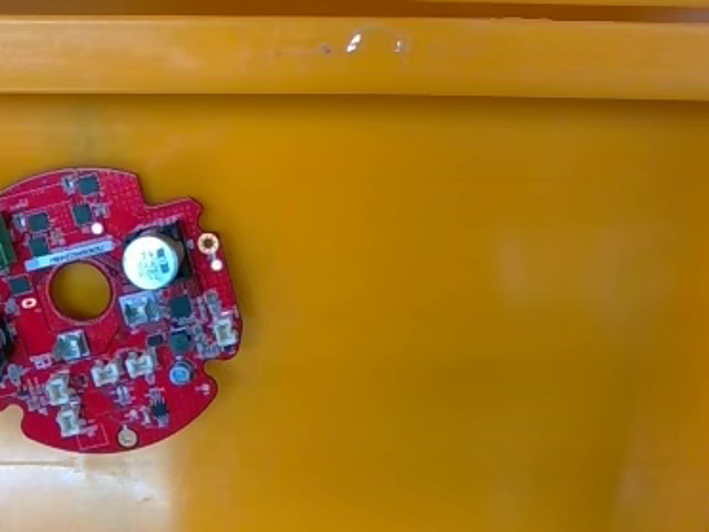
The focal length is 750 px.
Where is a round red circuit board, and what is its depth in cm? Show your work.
Location: (86, 309)
Edges: (76, 169), (100, 453)
Apparent size = √((100 - 76)² + (453 - 169)²) = 285 px
Actual size ≈ 9.1 cm
Depth = focal length × actual size / apparent size = 750 × 9.1 / 285 = 23.9 cm
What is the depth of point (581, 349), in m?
0.251
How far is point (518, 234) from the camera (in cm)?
23.4
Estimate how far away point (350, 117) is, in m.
0.219
